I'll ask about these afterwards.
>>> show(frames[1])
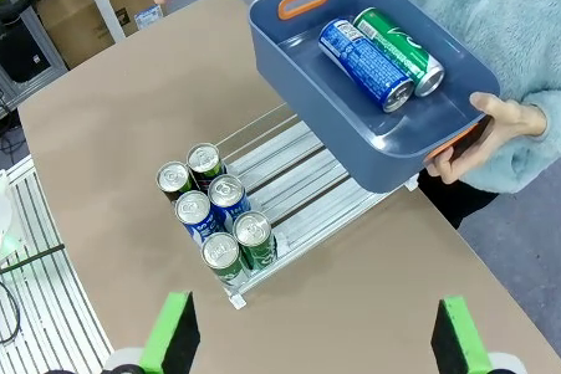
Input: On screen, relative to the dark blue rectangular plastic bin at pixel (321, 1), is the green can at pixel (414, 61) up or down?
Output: down
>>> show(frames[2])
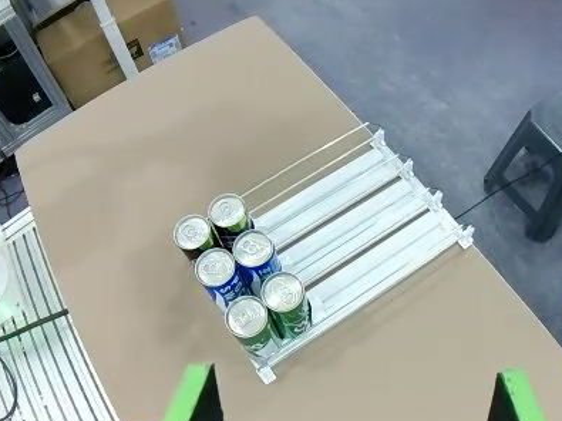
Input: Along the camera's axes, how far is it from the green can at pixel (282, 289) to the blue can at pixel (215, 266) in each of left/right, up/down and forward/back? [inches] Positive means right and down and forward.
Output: [-3.4, -1.0, +0.5]
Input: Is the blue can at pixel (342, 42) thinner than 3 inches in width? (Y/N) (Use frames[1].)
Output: Y.
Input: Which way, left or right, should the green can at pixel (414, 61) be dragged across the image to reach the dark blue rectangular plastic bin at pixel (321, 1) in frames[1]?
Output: left
